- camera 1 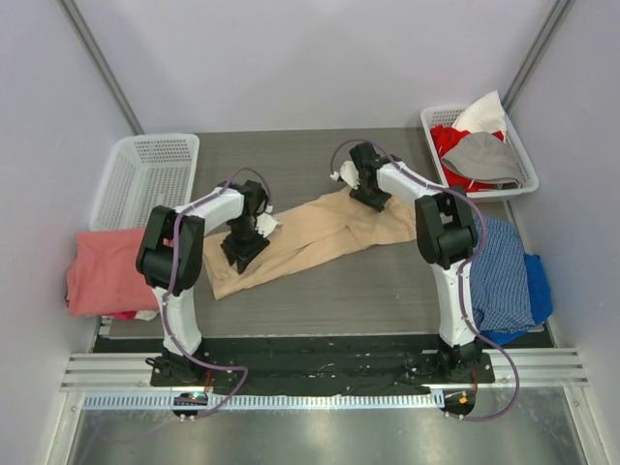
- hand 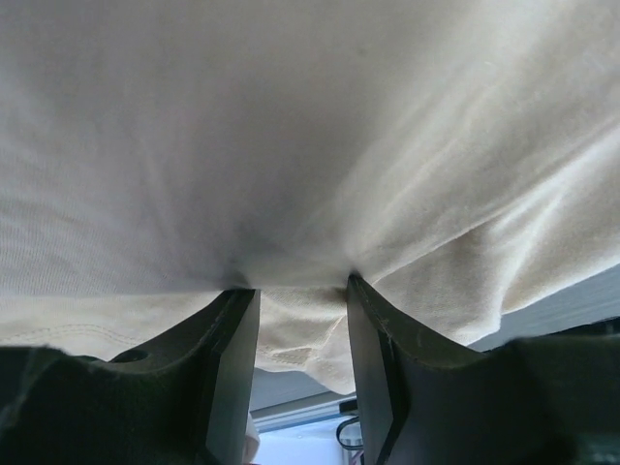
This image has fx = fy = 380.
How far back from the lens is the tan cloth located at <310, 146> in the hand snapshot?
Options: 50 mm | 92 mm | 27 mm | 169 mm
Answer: 92 mm
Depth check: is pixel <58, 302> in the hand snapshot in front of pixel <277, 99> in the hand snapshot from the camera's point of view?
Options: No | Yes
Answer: No
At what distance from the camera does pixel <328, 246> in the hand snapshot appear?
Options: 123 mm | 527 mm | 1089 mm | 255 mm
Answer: 123 mm
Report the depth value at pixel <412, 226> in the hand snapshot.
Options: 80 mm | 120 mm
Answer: 120 mm
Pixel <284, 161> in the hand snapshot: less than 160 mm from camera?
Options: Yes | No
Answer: Yes
